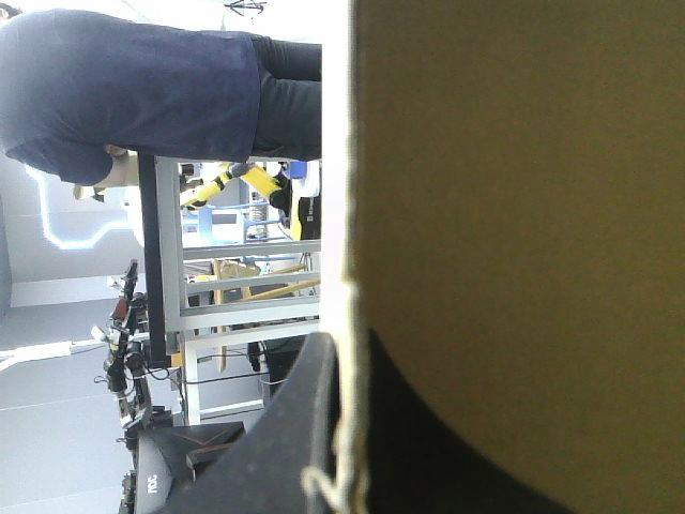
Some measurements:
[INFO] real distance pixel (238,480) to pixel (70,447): 3.74 meters.
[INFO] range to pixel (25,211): 5.11 meters.
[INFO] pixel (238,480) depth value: 0.07 meters.
